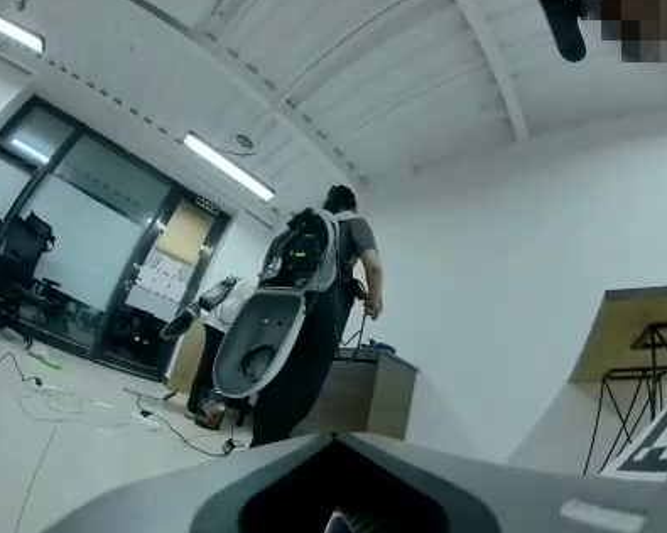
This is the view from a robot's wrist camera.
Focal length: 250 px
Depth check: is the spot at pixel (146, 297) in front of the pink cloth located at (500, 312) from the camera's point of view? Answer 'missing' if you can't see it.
missing

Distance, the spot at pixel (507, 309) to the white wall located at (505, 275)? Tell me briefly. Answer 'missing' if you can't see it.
Roughly 0.8 feet.

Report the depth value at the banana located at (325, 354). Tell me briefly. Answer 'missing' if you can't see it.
missing

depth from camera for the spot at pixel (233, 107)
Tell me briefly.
About 8.3 feet.

